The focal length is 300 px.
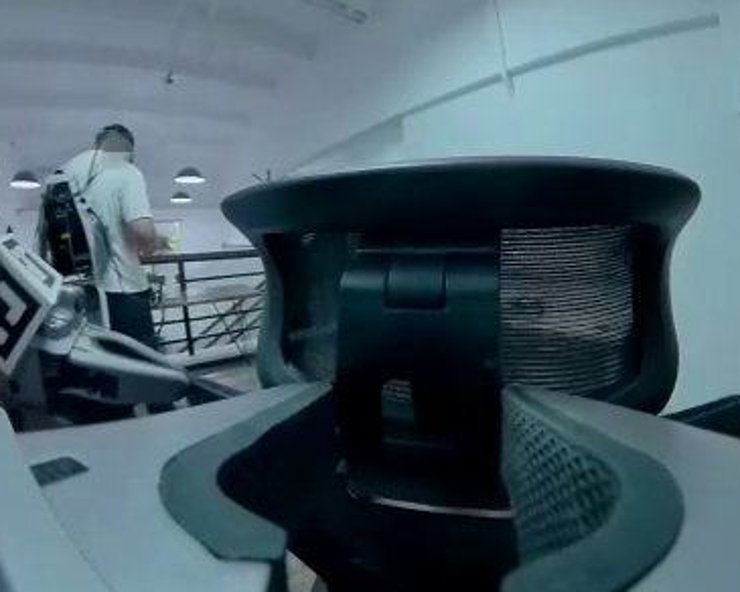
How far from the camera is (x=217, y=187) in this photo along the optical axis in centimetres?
569.5

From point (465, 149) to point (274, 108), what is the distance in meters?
4.01

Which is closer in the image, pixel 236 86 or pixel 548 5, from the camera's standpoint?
pixel 548 5

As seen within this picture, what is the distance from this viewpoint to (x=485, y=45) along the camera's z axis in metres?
1.51

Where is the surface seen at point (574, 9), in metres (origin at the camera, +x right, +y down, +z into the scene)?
(1.111, -1.572, 0.999)

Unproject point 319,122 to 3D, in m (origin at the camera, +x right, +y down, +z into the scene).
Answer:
(-0.671, -2.065, 3.346)

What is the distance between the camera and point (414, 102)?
83.39 inches

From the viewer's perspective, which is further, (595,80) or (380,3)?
(380,3)

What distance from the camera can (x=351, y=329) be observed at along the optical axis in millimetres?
98

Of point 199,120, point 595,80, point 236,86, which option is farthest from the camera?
point 199,120

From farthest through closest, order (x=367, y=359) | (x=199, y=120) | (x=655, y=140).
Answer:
(x=199, y=120), (x=655, y=140), (x=367, y=359)

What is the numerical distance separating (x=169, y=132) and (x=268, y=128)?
1758mm

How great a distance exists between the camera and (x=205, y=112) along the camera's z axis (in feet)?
13.98

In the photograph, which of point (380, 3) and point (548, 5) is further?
point (380, 3)

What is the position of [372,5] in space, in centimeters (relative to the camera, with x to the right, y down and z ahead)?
(-8.6, -283.1, 220.9)

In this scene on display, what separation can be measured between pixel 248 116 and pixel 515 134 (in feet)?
15.96

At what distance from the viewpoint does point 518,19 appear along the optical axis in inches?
50.35

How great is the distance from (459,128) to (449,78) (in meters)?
0.41

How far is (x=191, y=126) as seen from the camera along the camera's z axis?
4.49m

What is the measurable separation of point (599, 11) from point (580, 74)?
1.271ft

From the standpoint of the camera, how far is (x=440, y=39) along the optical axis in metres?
1.77

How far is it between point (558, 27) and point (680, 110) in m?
0.85

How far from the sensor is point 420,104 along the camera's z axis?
6.824 feet
